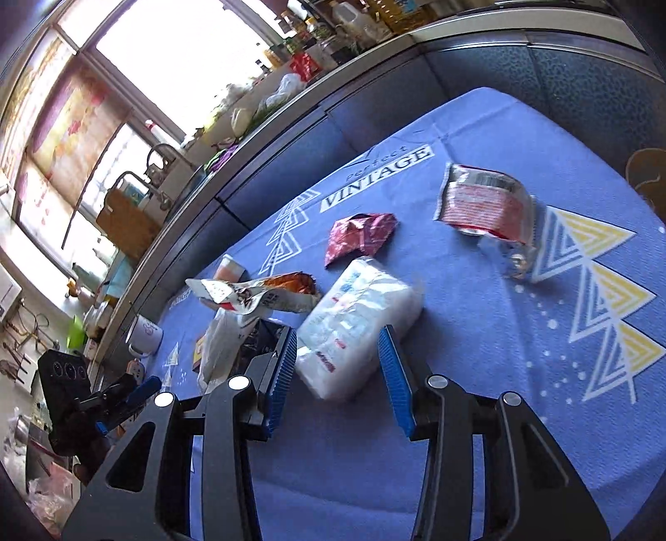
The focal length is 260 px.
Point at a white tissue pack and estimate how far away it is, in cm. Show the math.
Position in the image: (358, 316)
Edge pixels: (307, 387), (395, 277)
Span in pixels = sqrt((395 - 307)^2 + (387 - 277)^2) = 141 px
Real span ≈ 9.1 cm
Depth = focal length * real span / span in pixels = 260 * 9.1 / 141 = 16.8 cm
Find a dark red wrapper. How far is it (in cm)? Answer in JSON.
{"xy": [360, 237], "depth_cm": 22.9}
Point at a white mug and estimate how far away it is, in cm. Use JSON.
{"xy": [144, 337], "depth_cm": 50.4}
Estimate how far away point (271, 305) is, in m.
0.205
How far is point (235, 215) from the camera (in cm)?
68.9
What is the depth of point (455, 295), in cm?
16.1
